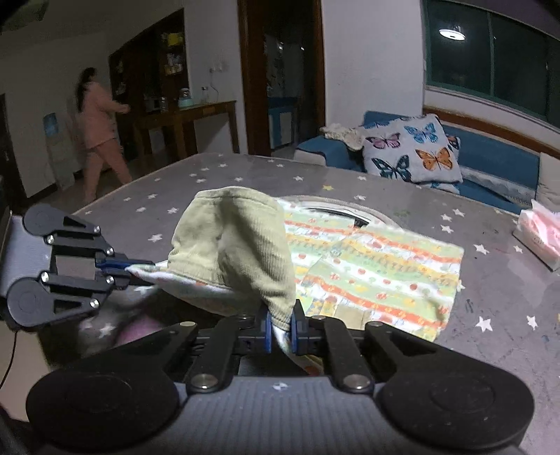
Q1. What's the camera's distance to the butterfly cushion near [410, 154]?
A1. 4 ft

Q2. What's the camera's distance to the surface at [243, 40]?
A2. 6 ft

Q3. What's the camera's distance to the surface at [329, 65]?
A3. 5 ft

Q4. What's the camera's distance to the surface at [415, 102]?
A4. 5 ft

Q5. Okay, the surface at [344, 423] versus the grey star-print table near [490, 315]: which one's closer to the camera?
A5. the surface at [344, 423]

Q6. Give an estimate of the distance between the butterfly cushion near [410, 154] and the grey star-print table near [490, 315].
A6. 4 ft

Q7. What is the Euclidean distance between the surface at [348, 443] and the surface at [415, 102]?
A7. 6 ft

